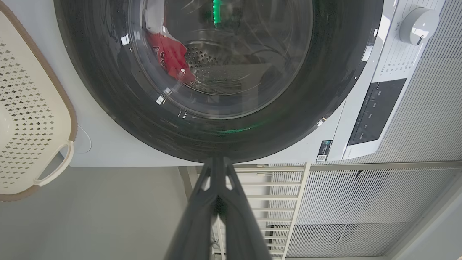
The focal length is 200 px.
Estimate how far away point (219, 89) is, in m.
0.442
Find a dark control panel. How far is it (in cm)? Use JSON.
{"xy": [375, 111], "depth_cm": 41.9}
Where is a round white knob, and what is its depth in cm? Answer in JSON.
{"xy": [418, 24], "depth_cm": 31.2}
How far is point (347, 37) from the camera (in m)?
0.300
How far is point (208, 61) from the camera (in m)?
0.440
